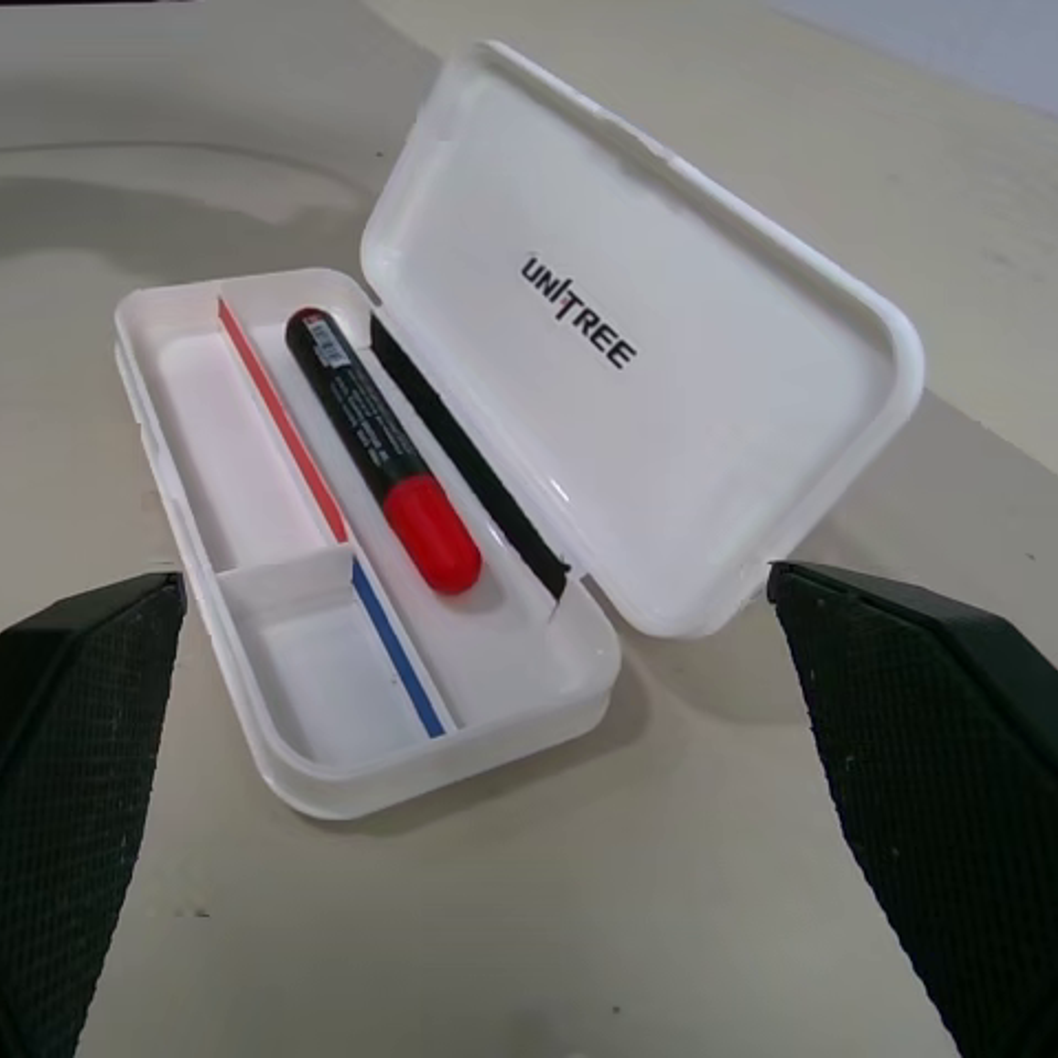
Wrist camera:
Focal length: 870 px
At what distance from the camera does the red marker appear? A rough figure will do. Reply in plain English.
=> Roughly 0.23m.
